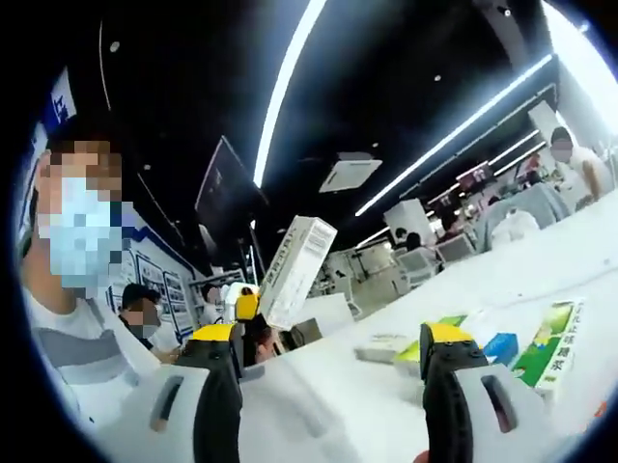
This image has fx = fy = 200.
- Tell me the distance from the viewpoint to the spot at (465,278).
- 57.3 cm
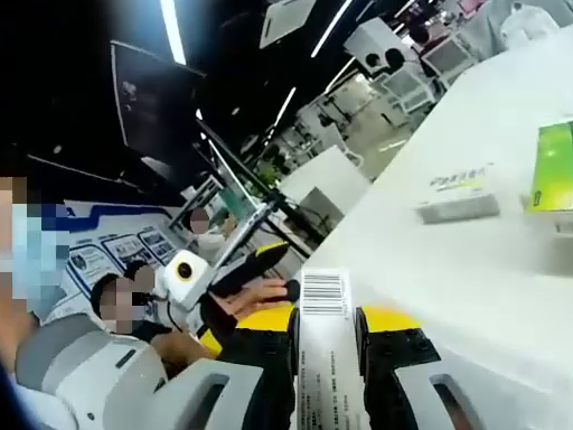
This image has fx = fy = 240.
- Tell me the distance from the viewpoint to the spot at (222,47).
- 251.3 cm
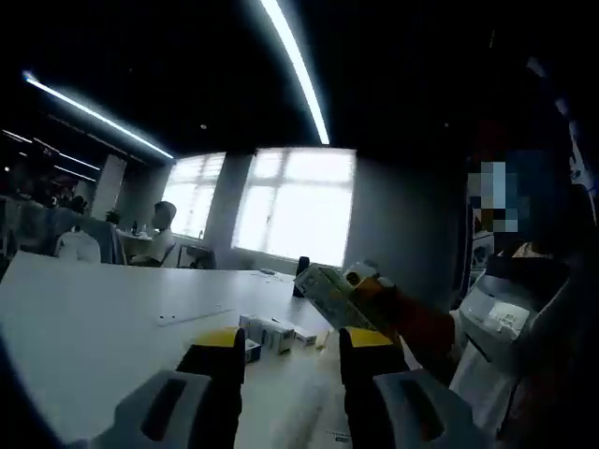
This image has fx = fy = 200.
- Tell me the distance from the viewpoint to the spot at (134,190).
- 425.2 cm
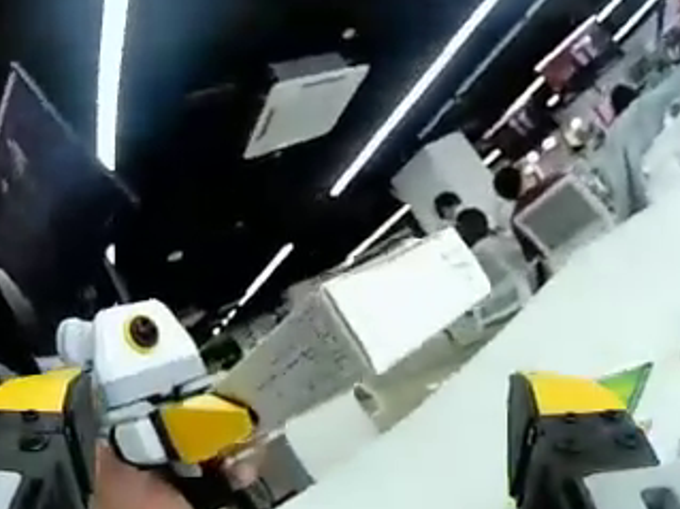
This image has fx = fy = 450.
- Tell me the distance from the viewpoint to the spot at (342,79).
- 332.9 cm
